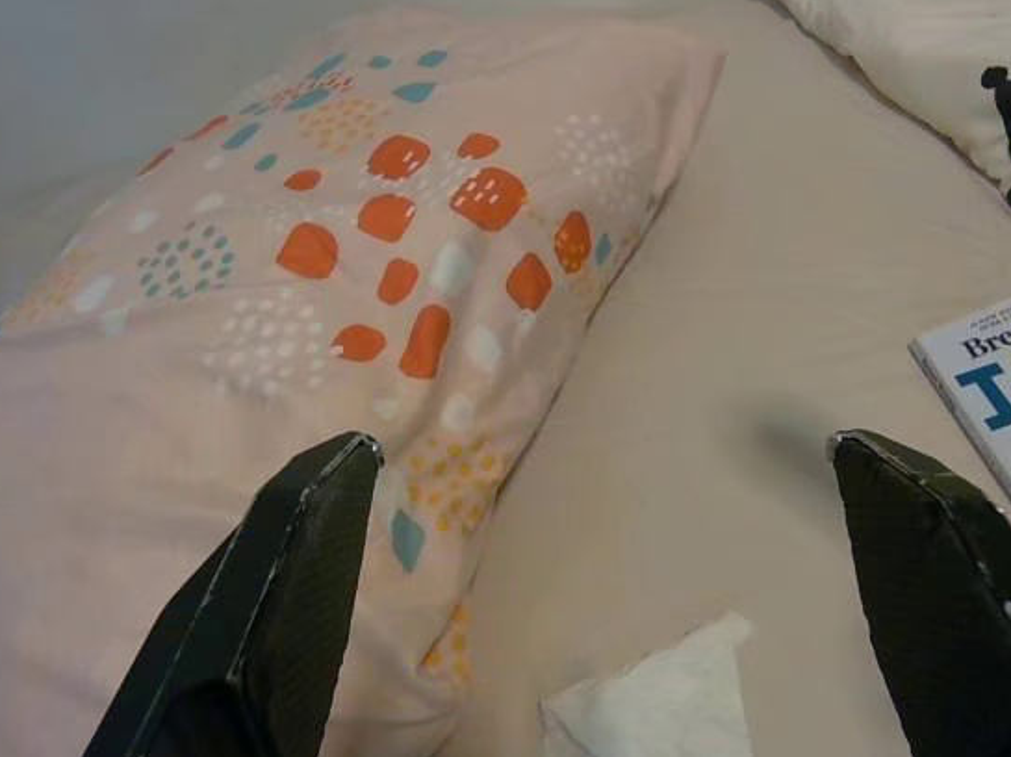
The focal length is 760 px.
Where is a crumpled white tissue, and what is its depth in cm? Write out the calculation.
Location: (652, 728)
Opposite edges: (542, 748), (742, 701)
Span in the image = √((742 − 542)² + (748 − 701)²) = 205 px
Real span ≈ 9.5 cm
Depth = focal length × real span ÷ span in the image = 760 × 9.5 ÷ 205 = 35.2 cm
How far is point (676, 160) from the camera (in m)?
0.500
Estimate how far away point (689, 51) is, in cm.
50.2
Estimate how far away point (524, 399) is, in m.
0.386
